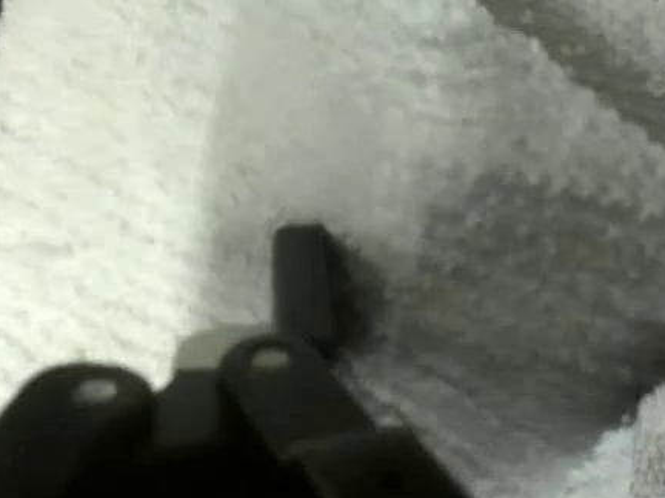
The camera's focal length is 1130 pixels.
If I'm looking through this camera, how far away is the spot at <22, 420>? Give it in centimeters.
about 11.3 centimeters
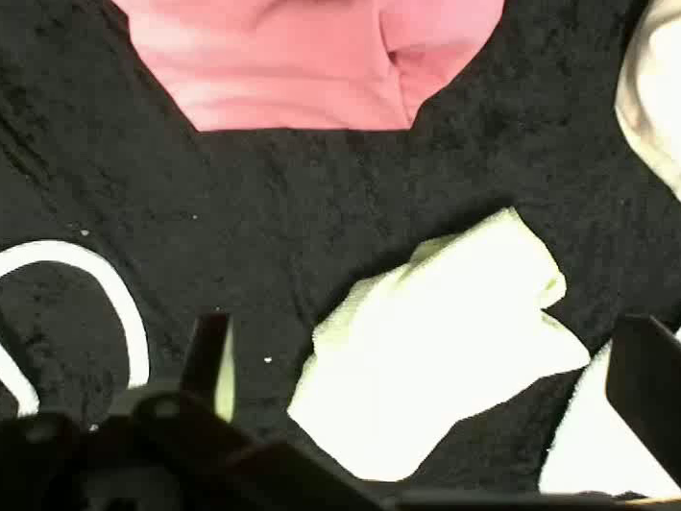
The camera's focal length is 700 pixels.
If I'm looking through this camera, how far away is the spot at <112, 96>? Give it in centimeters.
about 41.8 centimeters
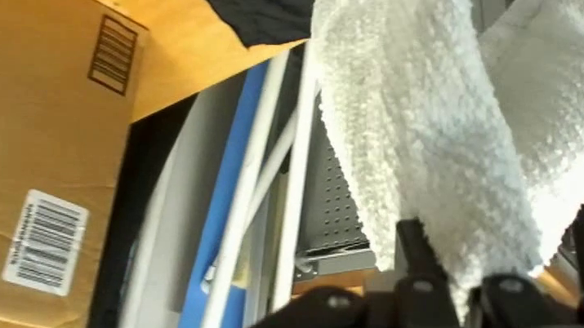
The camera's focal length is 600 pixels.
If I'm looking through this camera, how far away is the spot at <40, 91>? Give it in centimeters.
about 52.4 centimeters
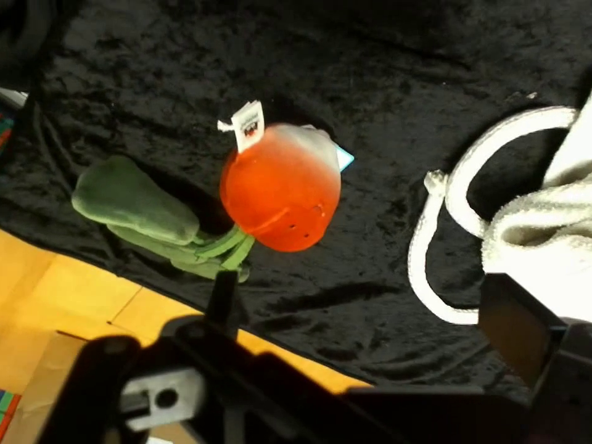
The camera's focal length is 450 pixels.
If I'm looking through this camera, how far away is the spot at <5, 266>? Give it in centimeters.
about 38.5 centimeters
